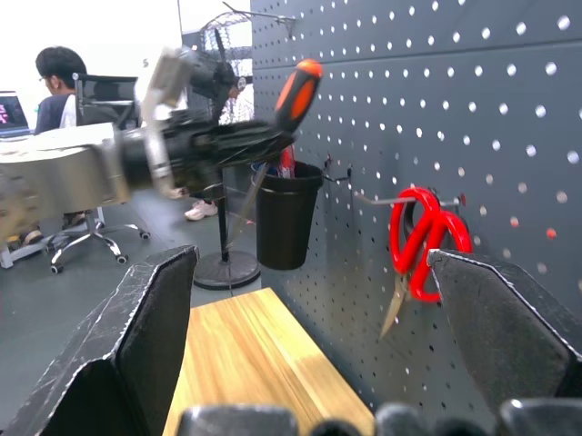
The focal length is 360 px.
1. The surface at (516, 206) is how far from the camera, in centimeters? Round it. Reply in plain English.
From the lens, the surface at (516, 206) is about 23 cm away.
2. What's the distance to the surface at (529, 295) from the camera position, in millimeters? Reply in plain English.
Seen from the camera, the surface at (529, 295) lies at a depth of 71 mm.
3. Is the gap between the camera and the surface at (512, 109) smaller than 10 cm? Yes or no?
no
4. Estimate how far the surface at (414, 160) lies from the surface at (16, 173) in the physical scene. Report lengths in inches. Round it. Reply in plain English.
The distance of the surface at (16, 173) from the surface at (414, 160) is about 12 in.
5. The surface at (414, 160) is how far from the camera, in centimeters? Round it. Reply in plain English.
Along the camera's viewing axis, the surface at (414, 160) is 30 cm out.
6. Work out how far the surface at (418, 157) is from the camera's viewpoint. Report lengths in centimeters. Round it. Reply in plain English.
Relative to the camera, the surface at (418, 157) sits at a depth of 30 cm.
